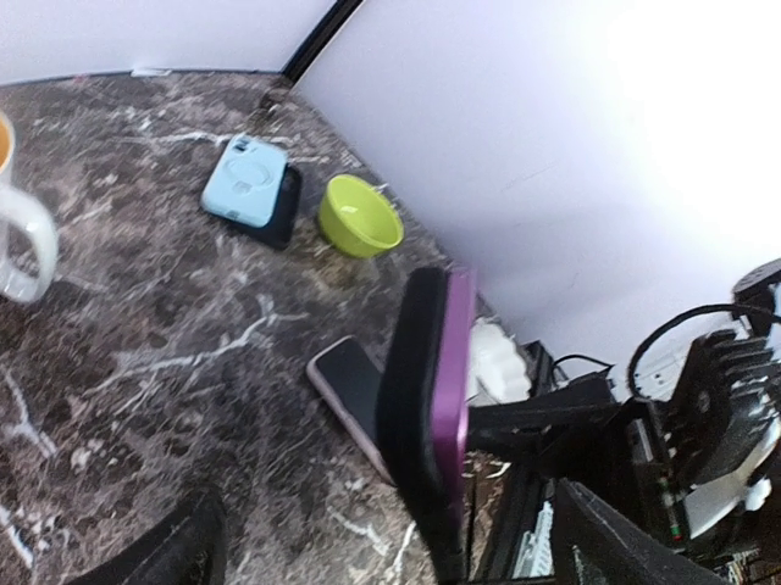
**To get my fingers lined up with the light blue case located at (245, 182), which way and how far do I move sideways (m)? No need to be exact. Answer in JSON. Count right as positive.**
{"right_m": -0.15}

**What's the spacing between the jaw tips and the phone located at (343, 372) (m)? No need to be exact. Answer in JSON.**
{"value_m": 0.30}

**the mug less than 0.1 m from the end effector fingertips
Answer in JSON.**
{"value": false}

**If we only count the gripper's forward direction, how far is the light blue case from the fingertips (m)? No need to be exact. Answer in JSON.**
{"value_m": 0.38}

